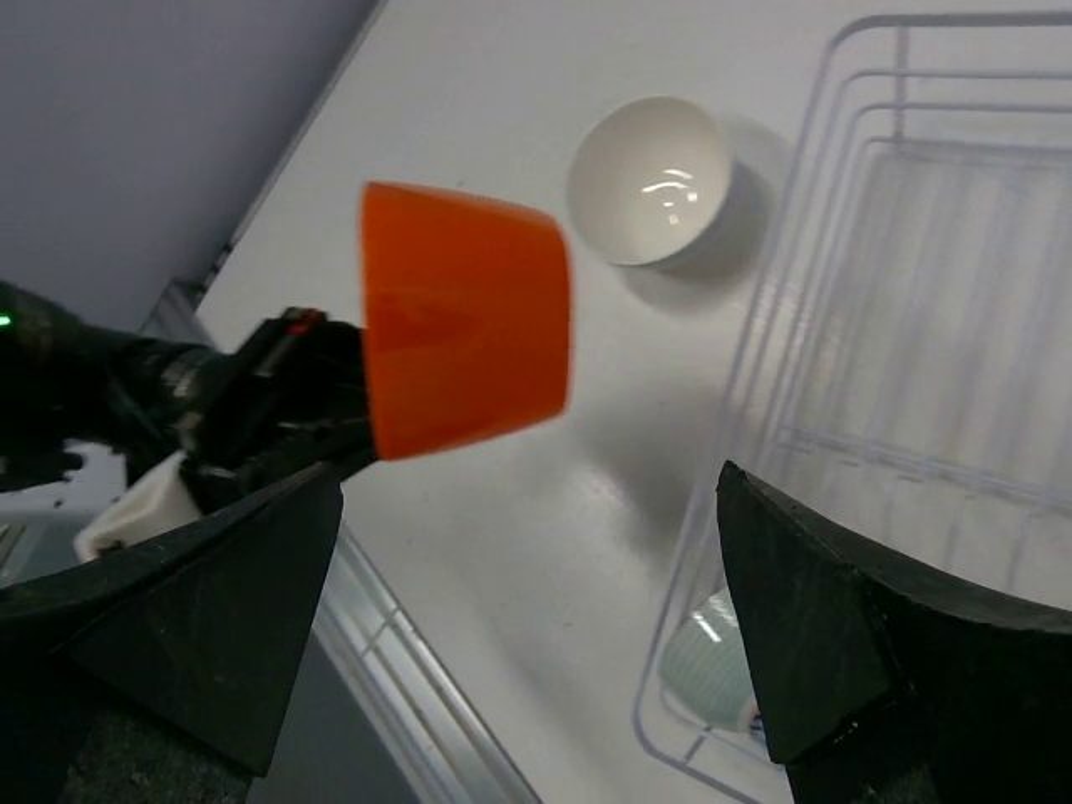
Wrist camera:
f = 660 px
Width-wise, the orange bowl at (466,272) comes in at 7.7 cm.
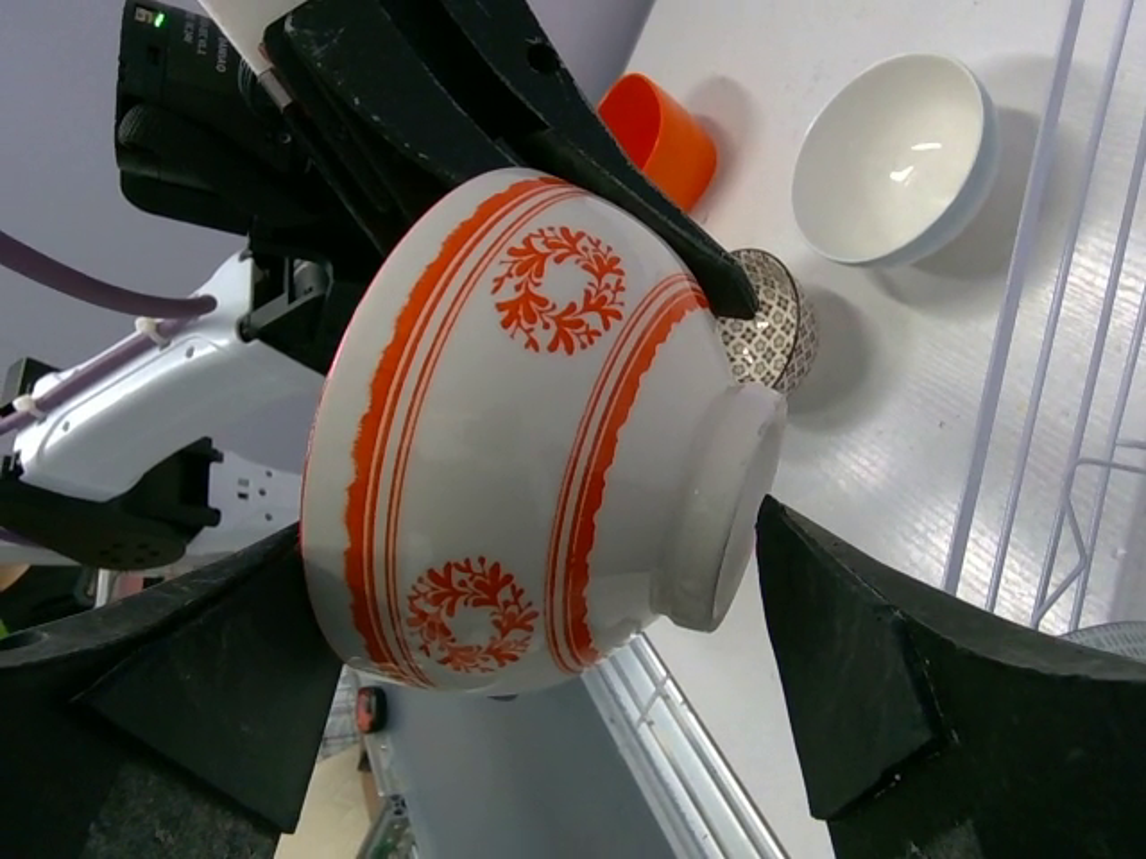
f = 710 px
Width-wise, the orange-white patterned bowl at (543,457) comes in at 7.7 cm.
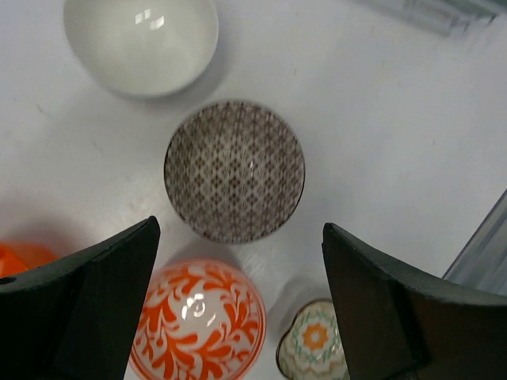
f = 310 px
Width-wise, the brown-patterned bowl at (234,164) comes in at 11.4 cm.
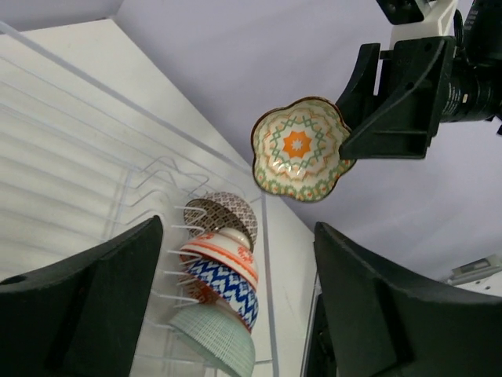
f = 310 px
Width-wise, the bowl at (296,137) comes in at 7.7 cm.
